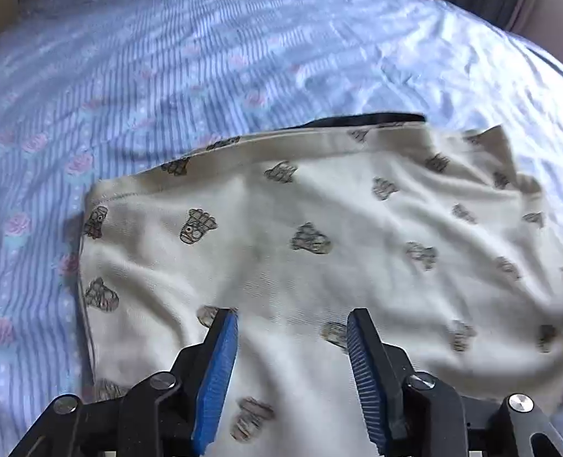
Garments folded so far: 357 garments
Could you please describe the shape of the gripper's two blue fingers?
Long and narrow

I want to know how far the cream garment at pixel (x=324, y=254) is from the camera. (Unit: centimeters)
19.2 centimeters

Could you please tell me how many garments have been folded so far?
So far, 357 garments have been folded.

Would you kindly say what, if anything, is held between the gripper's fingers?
Nothing

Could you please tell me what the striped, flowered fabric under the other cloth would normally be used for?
Covering a bed

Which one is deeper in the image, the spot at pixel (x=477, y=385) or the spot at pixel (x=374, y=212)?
the spot at pixel (x=374, y=212)

